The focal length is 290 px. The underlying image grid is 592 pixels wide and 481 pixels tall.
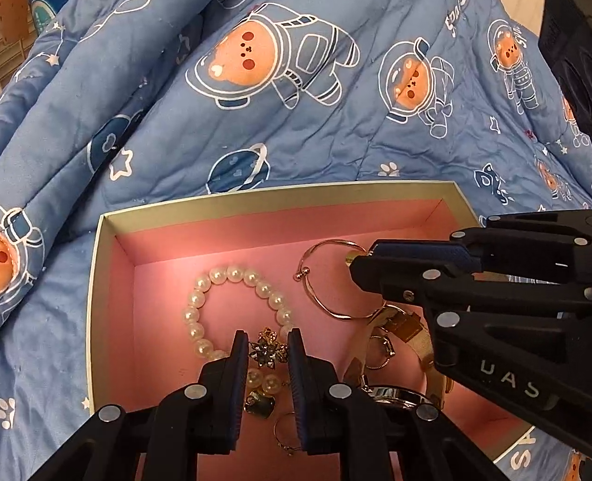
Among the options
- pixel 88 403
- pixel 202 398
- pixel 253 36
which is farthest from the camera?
pixel 253 36

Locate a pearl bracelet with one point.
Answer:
[203,284]

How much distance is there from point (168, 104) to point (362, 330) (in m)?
0.172

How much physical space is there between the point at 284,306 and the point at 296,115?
12.9 centimetres

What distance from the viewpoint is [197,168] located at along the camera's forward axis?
175 millimetres

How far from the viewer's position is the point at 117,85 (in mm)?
120

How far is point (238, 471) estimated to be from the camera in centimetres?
9.7

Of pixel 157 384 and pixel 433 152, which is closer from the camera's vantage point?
pixel 157 384

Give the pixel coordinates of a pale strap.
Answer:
(438, 376)

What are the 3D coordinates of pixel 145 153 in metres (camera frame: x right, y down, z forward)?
(-0.090, -0.055, 0.151)

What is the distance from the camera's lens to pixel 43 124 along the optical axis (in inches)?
3.84

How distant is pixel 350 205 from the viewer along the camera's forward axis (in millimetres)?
153

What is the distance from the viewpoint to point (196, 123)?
155mm

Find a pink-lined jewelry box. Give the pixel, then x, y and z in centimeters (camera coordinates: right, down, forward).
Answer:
(121, 240), at (-8.7, -0.2, 12.4)

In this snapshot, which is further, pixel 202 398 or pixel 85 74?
pixel 85 74

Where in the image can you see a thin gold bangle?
[319, 295]

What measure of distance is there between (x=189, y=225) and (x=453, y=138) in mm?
259

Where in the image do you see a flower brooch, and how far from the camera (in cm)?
[268, 351], 13.1 cm

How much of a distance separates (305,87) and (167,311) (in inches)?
6.50

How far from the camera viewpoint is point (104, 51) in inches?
4.17

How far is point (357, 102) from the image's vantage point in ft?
0.653

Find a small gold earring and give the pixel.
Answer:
(350, 259)

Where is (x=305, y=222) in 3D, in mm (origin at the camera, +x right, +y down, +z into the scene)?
(5, -10, 157)
